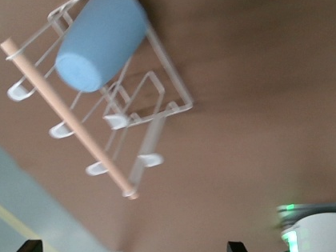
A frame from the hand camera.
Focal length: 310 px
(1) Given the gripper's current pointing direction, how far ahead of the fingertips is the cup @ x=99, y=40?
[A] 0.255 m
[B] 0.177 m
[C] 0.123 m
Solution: B
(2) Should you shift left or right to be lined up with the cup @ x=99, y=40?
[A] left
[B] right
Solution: A
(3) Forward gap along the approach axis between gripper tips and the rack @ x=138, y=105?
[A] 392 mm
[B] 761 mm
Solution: A
